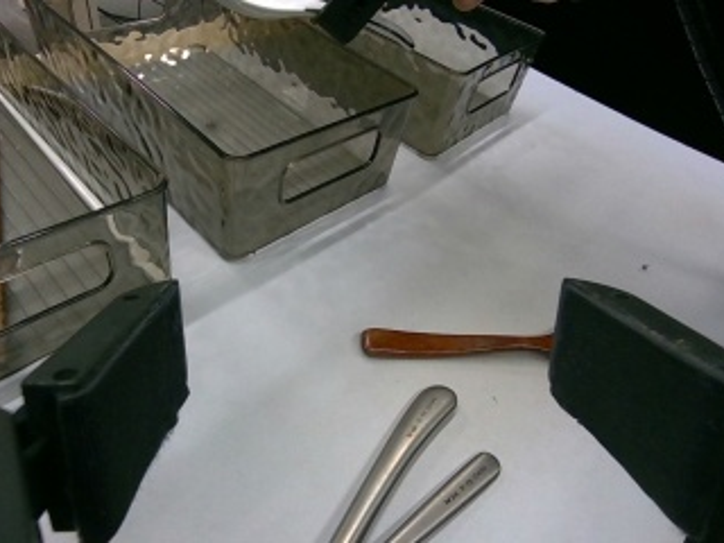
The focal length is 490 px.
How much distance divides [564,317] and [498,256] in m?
0.26

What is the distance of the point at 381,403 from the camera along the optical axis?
0.827 feet

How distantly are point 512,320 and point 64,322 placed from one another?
249 mm

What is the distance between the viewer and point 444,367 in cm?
27.6

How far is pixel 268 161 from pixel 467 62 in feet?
1.09

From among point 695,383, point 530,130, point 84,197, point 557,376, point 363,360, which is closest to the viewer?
point 695,383

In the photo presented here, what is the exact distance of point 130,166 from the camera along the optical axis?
240 millimetres

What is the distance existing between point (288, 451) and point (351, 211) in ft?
0.59

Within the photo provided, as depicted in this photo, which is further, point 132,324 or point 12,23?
point 12,23

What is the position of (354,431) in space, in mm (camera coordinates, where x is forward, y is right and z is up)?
(239, -4, -78)

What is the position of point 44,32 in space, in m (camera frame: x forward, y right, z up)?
(0.340, -0.231, 0.174)

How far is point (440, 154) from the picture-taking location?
0.42 meters

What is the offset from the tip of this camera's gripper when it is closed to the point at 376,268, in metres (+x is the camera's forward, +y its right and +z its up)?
(0.203, 0.007, 0.010)

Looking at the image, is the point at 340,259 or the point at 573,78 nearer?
the point at 340,259

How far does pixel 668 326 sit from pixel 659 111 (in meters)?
0.71

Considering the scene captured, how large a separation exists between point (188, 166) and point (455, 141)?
0.807 ft

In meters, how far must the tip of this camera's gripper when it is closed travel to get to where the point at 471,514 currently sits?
0.16

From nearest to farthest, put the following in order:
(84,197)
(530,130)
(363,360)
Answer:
(363,360)
(84,197)
(530,130)

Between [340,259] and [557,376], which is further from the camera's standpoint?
[340,259]

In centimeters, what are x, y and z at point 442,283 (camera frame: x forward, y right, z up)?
(32.0, 5.1, -0.8)

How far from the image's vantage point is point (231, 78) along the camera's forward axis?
1.441 feet

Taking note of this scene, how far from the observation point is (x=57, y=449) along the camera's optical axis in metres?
0.06

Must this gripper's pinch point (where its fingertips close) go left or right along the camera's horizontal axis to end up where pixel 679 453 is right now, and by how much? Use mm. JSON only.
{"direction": "right", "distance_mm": 42}

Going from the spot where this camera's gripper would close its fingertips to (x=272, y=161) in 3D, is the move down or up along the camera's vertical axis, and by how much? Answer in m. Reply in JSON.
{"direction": "up", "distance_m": 0.066}

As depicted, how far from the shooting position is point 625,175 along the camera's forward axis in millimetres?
460

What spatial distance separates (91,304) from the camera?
22.6 cm

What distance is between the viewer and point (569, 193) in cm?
42.1
